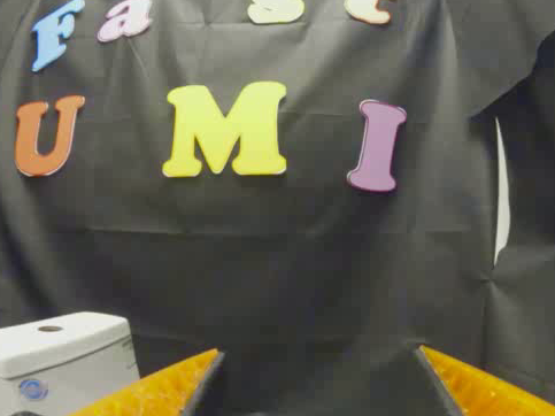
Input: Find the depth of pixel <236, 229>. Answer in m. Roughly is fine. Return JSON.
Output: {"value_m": 1.15}
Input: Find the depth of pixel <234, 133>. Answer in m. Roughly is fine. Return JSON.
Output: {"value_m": 1.12}
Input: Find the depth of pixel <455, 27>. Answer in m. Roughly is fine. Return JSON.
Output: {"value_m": 0.98}
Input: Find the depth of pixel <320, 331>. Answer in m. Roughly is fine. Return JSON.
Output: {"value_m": 1.14}
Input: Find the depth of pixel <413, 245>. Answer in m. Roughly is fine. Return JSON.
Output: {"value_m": 1.07}
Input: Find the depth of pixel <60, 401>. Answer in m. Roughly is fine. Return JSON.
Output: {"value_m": 0.45}
